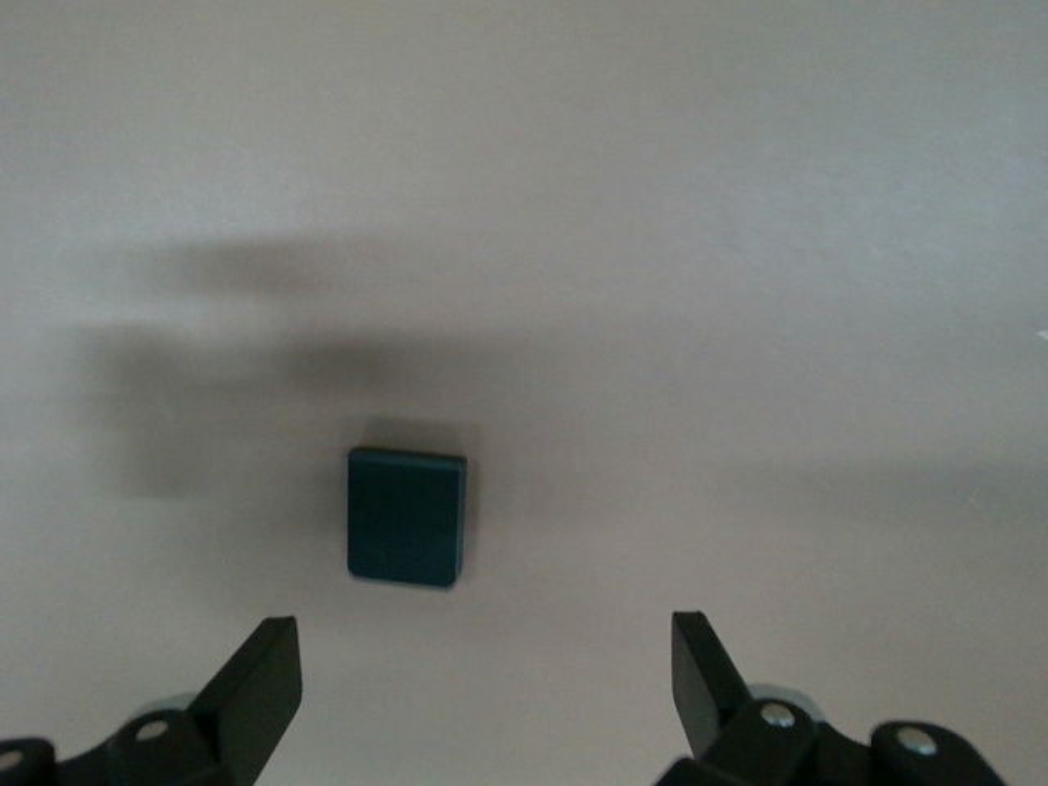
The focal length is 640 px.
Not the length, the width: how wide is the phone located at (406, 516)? about 70 millimeters
